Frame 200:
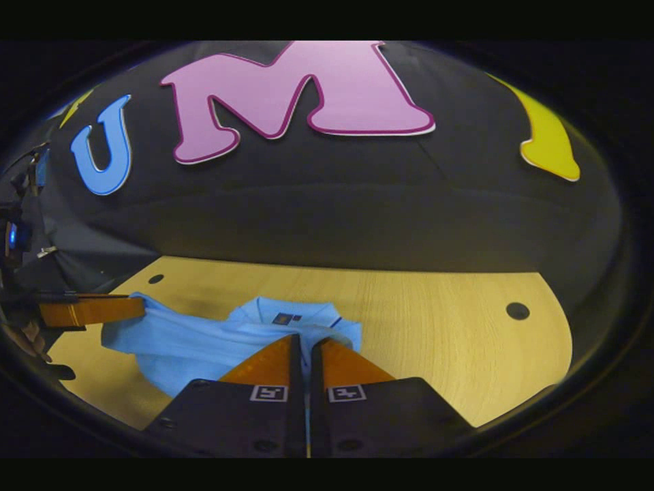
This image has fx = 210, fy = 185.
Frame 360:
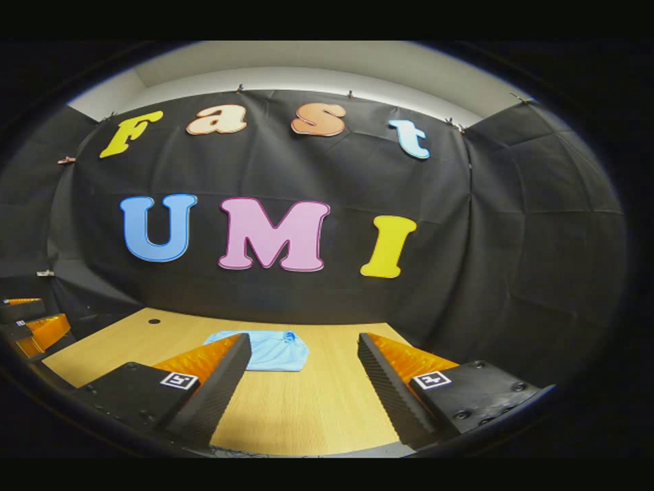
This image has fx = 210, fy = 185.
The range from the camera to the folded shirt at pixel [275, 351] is 56.2 centimeters.
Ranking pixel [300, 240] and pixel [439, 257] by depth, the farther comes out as pixel [439, 257].
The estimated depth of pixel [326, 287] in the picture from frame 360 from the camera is 75.6 centimeters.
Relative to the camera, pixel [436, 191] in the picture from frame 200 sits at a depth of 25.6 centimeters.
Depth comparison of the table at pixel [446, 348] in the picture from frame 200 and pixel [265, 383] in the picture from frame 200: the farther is the table at pixel [446, 348] in the picture from frame 200.
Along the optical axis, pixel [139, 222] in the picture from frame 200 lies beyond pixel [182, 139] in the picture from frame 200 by 16.9 centimeters.
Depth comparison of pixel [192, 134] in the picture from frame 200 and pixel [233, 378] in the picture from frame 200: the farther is pixel [192, 134] in the picture from frame 200.
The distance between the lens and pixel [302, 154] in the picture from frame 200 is 24.7 centimeters.
